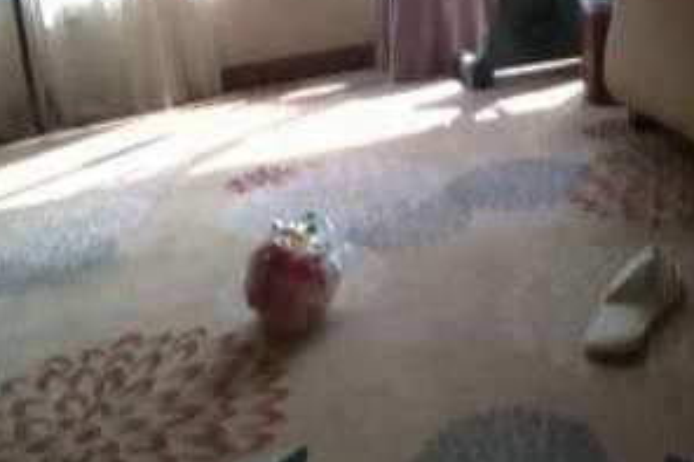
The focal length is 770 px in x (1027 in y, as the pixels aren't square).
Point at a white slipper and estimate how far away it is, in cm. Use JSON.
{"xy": [643, 291], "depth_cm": 117.8}
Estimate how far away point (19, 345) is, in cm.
136.9
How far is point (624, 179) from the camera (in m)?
1.745
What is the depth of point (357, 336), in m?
1.239
